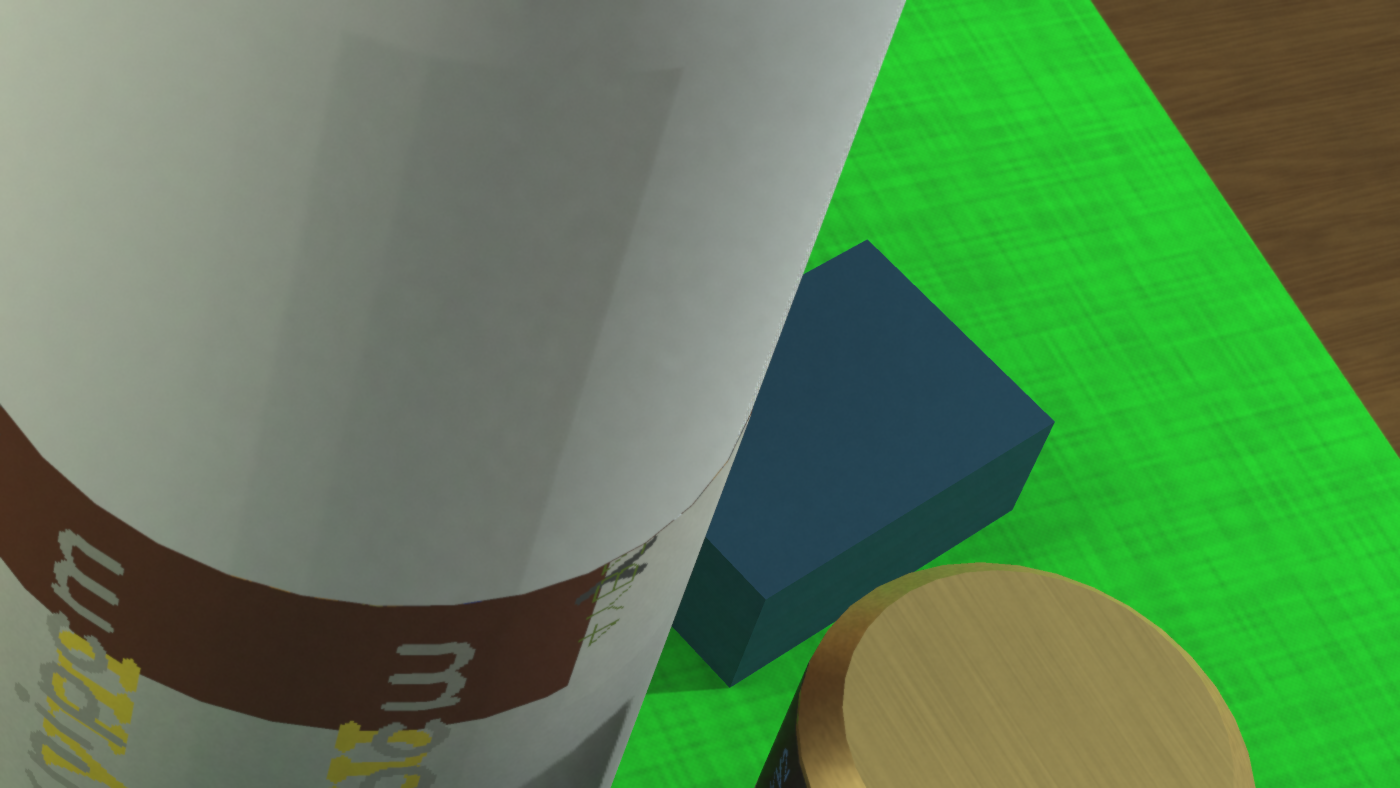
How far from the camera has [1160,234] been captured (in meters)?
0.634

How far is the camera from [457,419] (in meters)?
0.329

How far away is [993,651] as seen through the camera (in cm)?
39.2

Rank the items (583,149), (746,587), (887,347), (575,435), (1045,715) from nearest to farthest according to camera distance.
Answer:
(583,149) → (575,435) → (1045,715) → (746,587) → (887,347)

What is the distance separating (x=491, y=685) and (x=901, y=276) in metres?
0.224

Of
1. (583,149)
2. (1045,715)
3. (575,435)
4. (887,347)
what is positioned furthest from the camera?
(887,347)

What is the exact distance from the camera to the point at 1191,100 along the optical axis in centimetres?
191.6

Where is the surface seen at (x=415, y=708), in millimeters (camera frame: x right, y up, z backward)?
(-30, -33, -366)

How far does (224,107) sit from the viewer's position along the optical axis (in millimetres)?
303

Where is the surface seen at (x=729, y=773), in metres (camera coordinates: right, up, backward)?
(0.005, -0.058, -0.538)

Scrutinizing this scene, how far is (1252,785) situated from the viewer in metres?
0.392

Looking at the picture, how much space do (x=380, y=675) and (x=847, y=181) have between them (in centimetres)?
27.9

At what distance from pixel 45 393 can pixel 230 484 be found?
0.89 inches

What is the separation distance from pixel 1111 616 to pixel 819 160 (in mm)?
92

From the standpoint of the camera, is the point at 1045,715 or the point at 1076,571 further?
the point at 1076,571

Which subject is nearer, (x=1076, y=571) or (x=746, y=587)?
(x=746, y=587)

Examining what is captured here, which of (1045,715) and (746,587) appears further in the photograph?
(746,587)

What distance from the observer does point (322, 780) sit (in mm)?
375

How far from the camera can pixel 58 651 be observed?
0.372 metres

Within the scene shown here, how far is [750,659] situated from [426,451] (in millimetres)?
219

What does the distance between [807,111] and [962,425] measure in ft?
0.817

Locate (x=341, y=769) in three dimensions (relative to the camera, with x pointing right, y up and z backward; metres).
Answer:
(-0.038, -0.040, -0.373)

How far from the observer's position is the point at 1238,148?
190.0cm
